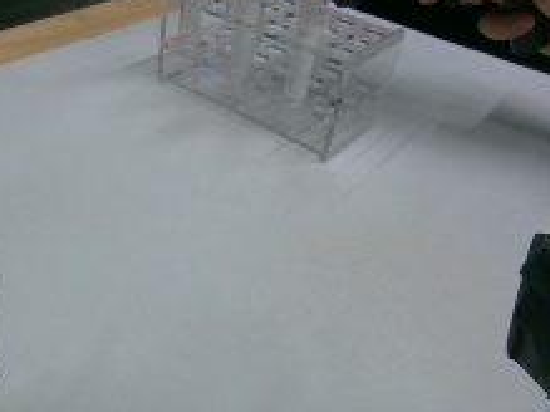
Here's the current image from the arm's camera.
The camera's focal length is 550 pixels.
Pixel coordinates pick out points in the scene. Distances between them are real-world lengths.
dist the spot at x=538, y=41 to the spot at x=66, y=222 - 12.9 inches
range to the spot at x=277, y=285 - 11.0 inches
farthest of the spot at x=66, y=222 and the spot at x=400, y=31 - The spot at x=400, y=31
